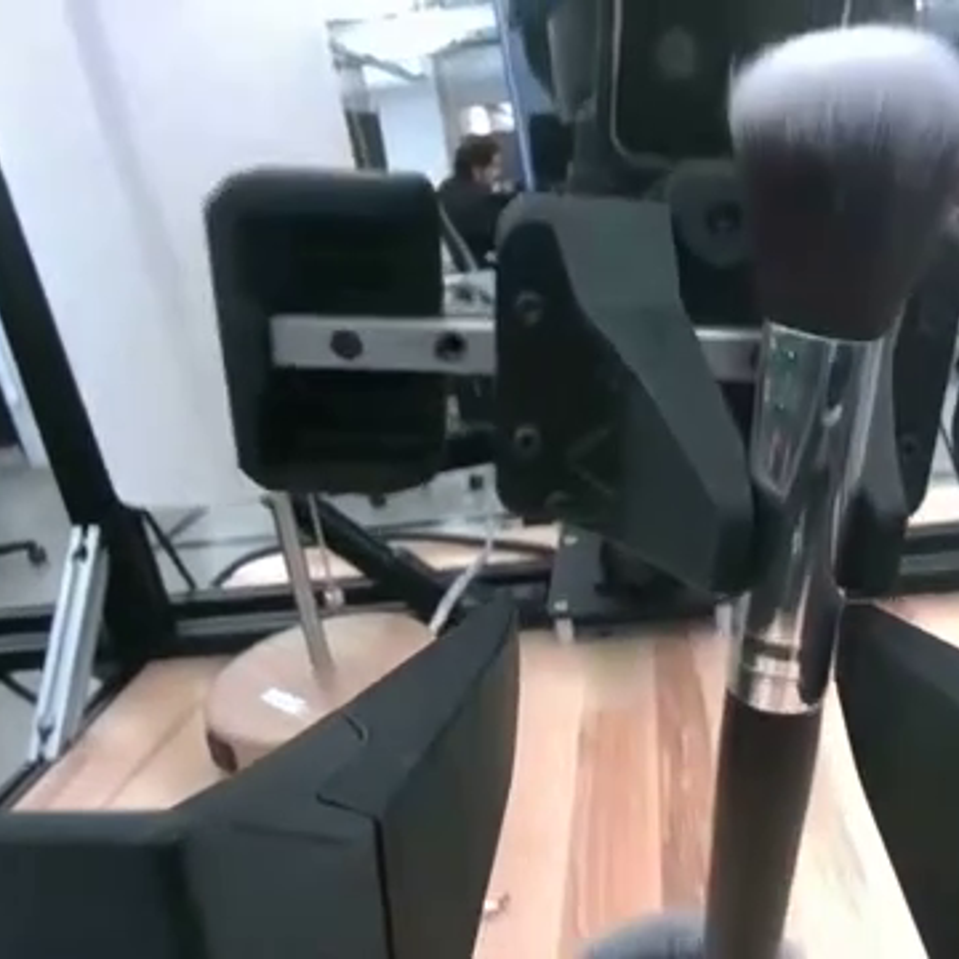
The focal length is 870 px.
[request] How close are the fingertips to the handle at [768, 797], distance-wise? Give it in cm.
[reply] 2.5
